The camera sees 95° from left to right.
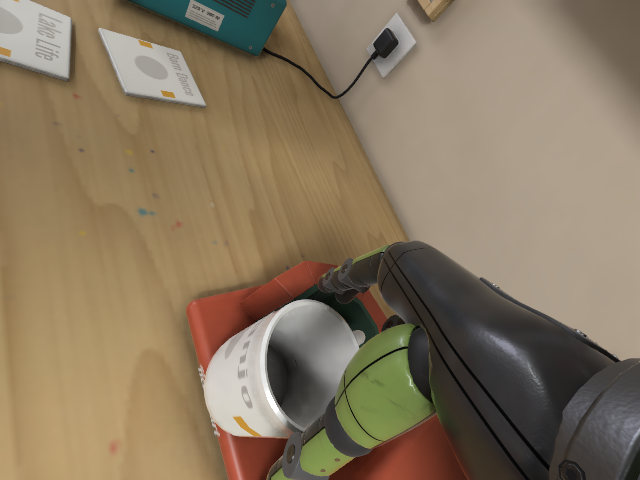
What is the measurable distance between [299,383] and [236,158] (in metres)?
0.286

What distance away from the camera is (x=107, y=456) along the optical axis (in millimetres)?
192

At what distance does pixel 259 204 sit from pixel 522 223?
40.5cm

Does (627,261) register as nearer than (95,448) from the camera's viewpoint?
No

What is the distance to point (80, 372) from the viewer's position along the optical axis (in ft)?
0.661

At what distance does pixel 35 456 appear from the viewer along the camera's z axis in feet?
0.568

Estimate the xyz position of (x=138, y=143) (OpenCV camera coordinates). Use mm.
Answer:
(-191, -102, 309)

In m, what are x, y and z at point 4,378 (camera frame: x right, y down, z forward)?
(-0.193, 0.085, 0.179)

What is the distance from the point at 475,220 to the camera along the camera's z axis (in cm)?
50.7

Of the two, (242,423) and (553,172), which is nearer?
(242,423)

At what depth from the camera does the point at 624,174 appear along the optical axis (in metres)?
0.379

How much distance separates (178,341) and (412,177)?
0.497 metres

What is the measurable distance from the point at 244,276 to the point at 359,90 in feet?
1.741

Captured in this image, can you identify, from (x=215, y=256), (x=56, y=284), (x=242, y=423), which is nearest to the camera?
(x=242, y=423)

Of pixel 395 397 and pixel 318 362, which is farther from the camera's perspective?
pixel 318 362

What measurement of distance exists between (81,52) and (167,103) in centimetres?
9.0

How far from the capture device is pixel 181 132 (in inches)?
13.84

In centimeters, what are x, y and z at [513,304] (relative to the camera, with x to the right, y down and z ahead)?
(5.6, 1.9, 8.5)

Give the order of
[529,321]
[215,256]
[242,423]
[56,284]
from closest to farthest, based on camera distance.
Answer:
1. [529,321]
2. [242,423]
3. [56,284]
4. [215,256]

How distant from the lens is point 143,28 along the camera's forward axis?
391 mm

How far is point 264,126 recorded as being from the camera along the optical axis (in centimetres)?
46.0

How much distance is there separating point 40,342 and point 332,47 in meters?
0.759

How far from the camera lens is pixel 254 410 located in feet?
0.538
